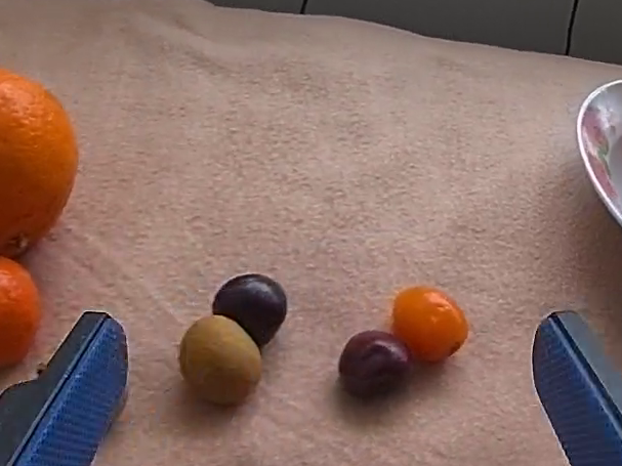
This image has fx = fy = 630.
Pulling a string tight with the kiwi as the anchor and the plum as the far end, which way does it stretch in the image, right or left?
right
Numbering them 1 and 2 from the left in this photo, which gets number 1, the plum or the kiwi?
the kiwi
